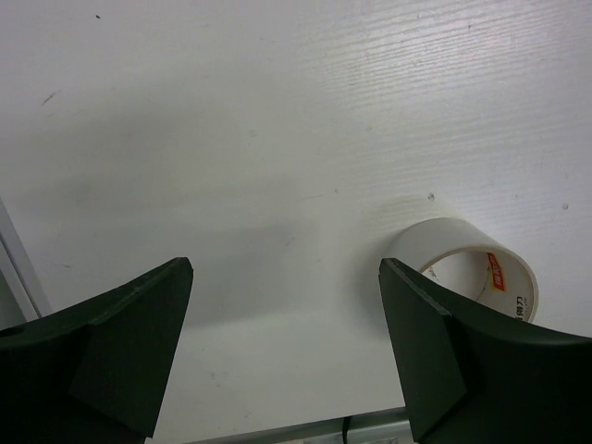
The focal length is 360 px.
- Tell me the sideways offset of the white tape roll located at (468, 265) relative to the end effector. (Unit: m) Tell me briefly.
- Something like 0.122 m to the right.
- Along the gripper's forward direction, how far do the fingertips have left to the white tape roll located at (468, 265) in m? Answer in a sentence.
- I'd say 0.053 m.
